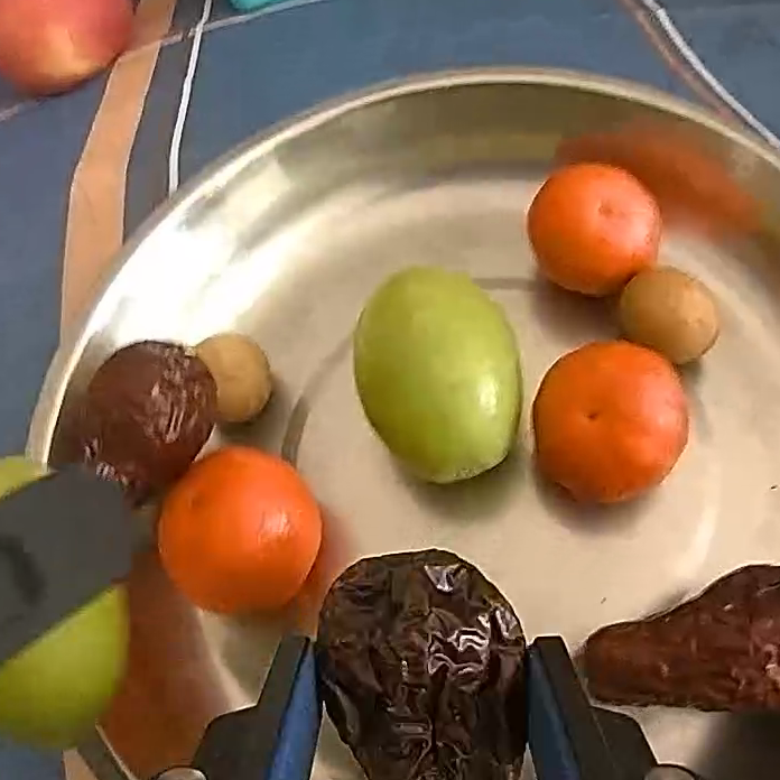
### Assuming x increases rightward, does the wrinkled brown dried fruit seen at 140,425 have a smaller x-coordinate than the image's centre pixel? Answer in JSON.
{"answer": "yes"}

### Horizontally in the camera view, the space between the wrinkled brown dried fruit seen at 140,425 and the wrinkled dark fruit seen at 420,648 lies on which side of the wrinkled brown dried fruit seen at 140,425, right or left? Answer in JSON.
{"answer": "right"}

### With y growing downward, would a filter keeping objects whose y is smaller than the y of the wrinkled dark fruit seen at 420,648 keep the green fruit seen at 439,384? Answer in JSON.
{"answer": "yes"}

